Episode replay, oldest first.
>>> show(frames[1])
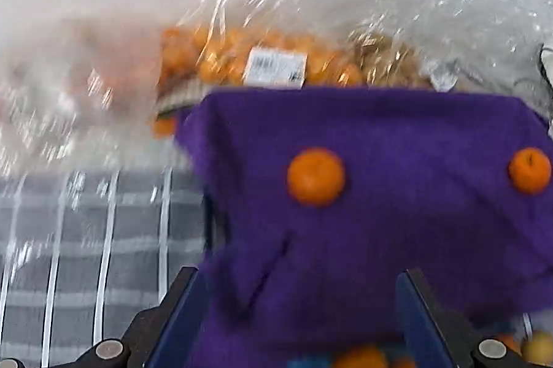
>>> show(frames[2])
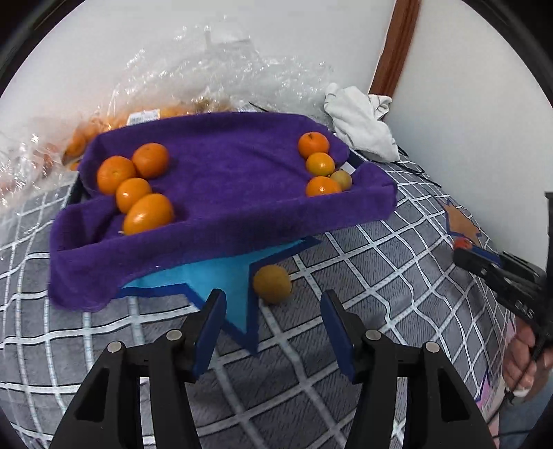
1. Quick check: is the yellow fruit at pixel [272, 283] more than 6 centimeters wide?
no
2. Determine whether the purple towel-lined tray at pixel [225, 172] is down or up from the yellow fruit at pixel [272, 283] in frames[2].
up
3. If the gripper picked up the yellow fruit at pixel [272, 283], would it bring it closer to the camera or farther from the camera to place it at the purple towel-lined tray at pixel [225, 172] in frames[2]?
farther
